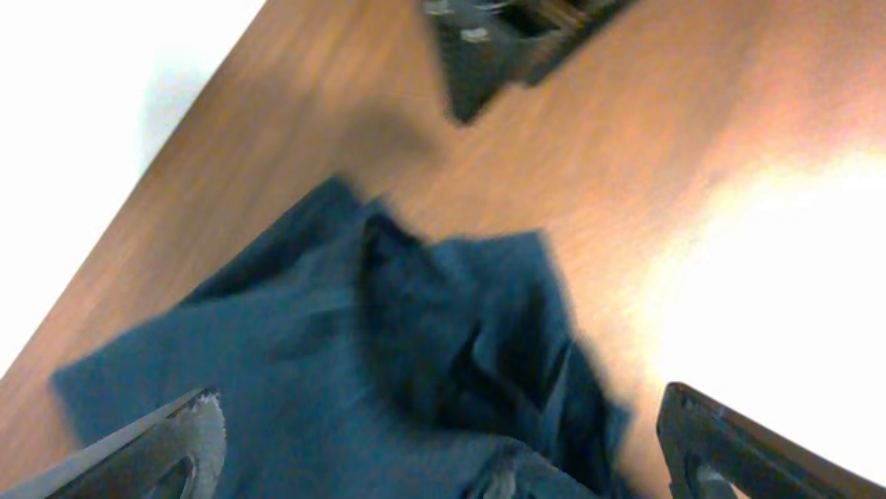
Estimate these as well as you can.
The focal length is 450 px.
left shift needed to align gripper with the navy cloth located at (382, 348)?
Yep
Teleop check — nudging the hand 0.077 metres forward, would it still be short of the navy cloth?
Yep
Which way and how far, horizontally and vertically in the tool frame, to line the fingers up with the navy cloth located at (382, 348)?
Left by 0.041 metres, then down by 0.118 metres
